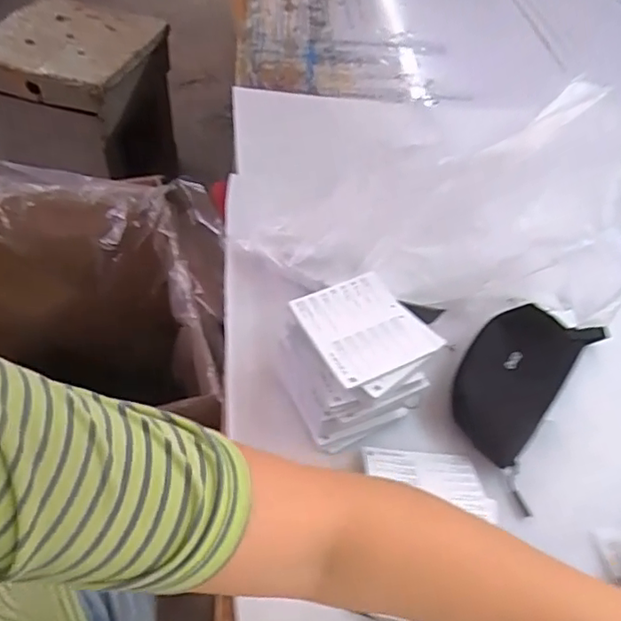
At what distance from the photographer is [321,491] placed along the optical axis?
282 mm

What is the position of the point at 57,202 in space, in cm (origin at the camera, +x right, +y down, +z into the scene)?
(-41.1, -17.6, 95.7)

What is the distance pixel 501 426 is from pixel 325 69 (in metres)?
0.76

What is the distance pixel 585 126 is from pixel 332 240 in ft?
0.88

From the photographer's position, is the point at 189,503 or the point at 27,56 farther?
the point at 27,56

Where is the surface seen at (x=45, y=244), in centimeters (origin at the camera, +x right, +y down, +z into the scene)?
(-43.7, -10.9, 97.4)

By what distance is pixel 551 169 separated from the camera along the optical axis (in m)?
0.57

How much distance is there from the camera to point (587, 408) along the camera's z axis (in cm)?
58.0

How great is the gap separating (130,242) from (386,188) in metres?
0.56

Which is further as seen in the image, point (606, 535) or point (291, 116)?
point (291, 116)

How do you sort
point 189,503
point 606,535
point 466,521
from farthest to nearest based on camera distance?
point 606,535 → point 466,521 → point 189,503

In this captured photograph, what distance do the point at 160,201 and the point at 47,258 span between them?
21.2cm

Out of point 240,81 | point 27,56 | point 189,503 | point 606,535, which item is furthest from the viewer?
point 27,56

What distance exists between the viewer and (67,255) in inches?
38.74

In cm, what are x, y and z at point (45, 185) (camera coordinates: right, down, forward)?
(-42.7, -20.2, 95.1)

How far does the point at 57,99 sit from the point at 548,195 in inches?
52.48

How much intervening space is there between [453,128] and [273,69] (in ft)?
1.11

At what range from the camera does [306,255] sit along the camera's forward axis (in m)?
0.62

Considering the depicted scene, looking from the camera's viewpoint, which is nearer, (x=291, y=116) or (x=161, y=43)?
(x=291, y=116)

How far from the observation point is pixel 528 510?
511 millimetres

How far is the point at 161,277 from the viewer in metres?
1.05

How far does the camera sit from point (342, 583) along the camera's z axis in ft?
0.94

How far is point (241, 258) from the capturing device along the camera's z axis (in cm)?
66.0
